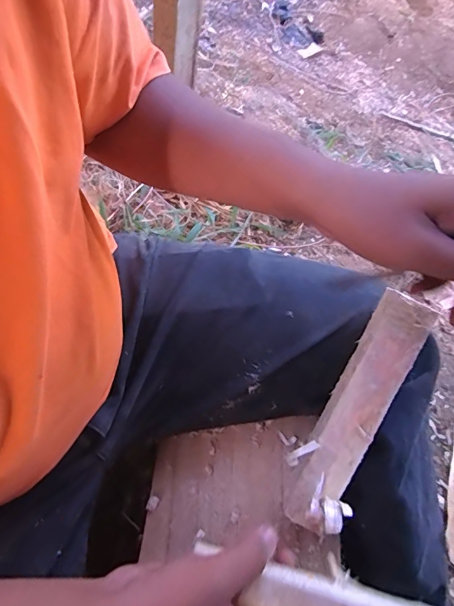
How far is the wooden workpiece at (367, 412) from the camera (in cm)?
37.7
